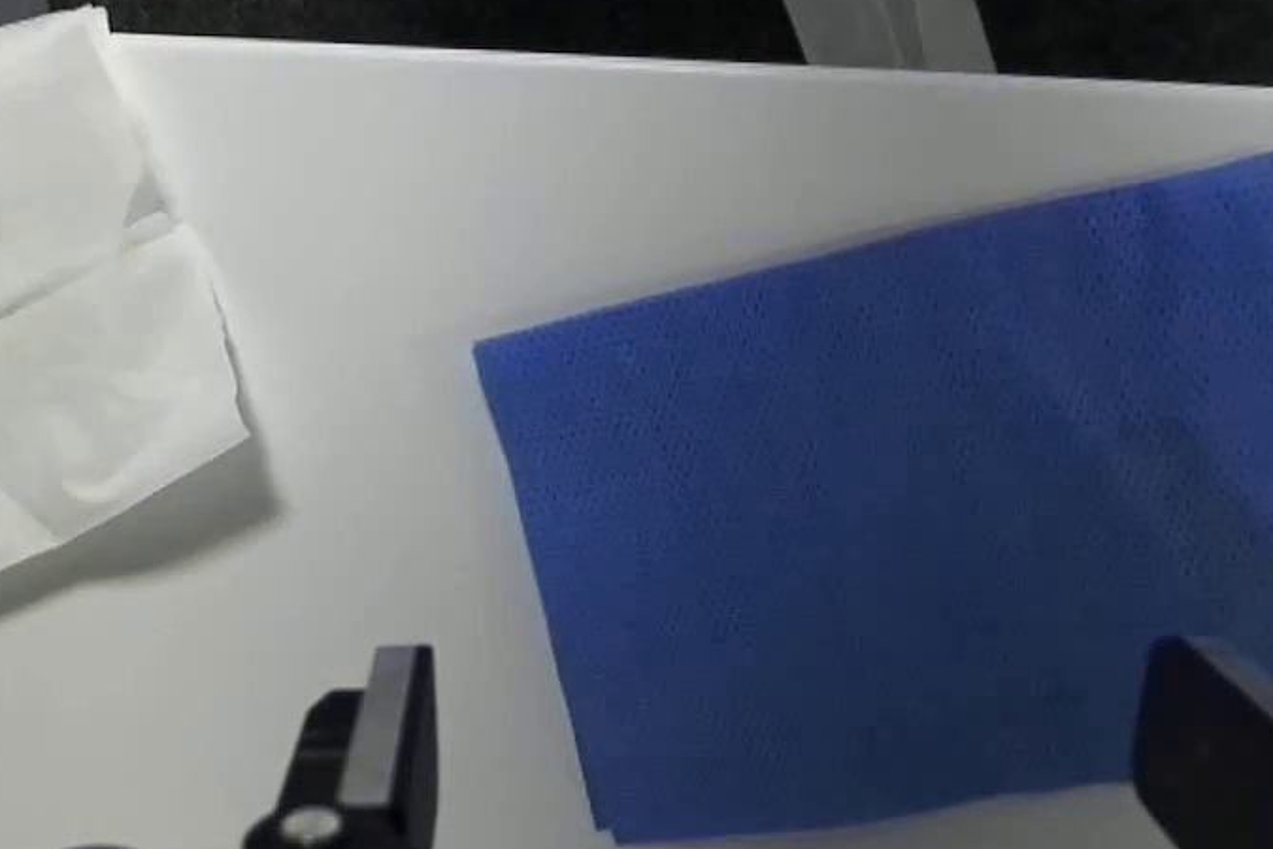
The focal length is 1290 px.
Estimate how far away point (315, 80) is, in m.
0.420
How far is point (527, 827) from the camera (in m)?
0.484
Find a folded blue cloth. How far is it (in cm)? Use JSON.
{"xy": [902, 491], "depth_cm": 41.4}
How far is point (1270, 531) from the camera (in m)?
0.395
